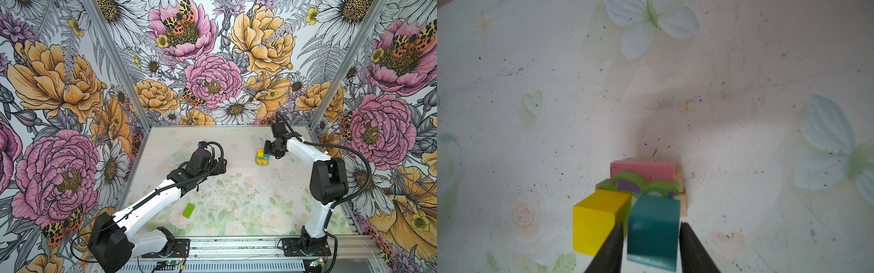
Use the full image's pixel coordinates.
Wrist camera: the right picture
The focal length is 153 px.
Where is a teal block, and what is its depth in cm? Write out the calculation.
Location: (653, 231)
Endpoints: (627, 231), (678, 234)
Size in the image = √((678 − 627)² + (234 − 231)²) = 51 px
Physical size ≈ 2.9 cm
Distance = focal length × physical size / size in the image = 153 × 2.9 / 51 = 8.7 cm
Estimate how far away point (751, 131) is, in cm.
15.6
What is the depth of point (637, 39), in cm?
17.5
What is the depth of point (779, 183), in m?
0.153
